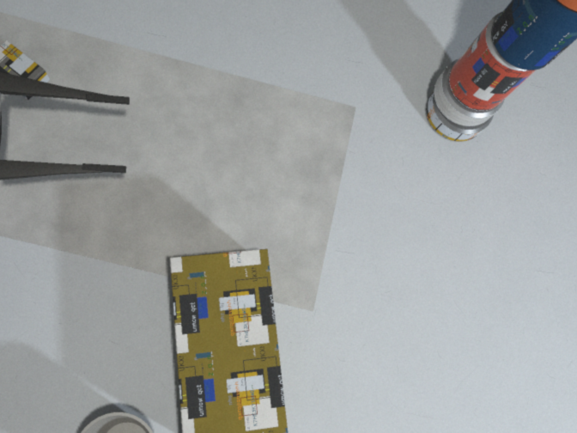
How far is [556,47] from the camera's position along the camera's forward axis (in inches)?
22.88

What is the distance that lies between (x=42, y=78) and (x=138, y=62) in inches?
4.70

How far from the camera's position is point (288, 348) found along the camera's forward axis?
2.302 feet

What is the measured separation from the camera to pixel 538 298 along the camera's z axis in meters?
0.76

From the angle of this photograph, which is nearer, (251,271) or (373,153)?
(251,271)

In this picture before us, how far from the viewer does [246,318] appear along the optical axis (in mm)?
618

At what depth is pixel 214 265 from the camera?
0.63 metres

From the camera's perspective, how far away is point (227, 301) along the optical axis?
0.62 meters

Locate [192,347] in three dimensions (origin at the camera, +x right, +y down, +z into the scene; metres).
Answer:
(-0.098, 0.134, 0.604)

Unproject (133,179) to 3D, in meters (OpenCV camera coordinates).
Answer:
(-0.191, -0.046, 0.728)

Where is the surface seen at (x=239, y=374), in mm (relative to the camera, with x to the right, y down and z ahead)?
(-50, 161, 603)

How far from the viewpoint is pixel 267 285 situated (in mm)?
629

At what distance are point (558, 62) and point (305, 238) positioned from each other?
1.512ft

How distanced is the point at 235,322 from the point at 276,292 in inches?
4.31

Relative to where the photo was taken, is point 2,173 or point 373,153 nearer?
point 2,173

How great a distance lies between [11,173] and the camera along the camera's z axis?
57.6 cm

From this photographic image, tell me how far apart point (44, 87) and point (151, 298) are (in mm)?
262

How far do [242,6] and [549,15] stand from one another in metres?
0.42

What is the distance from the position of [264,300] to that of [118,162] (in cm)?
26.3

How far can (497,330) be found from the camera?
0.74 meters
